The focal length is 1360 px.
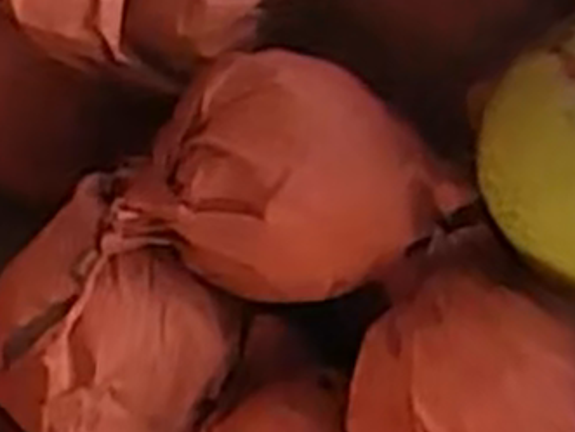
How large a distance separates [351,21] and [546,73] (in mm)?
98

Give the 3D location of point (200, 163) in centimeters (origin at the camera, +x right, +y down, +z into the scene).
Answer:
(-3.1, -1.9, 48.4)

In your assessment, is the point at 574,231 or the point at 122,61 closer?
the point at 574,231

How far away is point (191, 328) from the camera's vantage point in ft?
1.657

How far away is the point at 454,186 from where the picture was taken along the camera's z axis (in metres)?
0.517

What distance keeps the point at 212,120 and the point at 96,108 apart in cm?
11.3

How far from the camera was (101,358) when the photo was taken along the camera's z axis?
19.44 inches

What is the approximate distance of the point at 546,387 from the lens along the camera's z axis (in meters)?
0.443

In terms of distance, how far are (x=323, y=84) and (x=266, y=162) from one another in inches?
1.53

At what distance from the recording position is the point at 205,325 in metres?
0.509

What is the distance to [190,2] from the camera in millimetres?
521

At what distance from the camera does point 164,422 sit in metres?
0.503

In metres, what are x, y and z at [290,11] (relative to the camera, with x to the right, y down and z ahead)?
(0.001, -0.080, 0.543)

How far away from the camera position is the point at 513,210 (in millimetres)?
481

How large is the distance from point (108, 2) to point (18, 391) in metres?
0.151

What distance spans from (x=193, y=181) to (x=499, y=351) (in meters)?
0.122

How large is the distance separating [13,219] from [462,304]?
0.234 metres

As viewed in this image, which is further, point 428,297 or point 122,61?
point 122,61

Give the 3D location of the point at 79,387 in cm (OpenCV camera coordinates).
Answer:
(-7.6, 6.3, 49.1)

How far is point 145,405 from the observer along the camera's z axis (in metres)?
0.500
